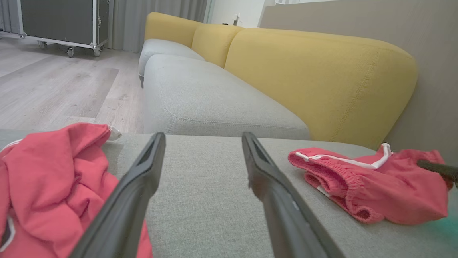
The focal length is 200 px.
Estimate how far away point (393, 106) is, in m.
0.667
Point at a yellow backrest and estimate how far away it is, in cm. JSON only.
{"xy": [339, 78], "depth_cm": 67.0}
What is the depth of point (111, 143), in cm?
29.1
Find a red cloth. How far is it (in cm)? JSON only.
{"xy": [53, 184], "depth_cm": 16.4}
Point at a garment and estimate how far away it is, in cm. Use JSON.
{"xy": [377, 184], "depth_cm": 23.8}
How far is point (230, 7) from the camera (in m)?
2.247
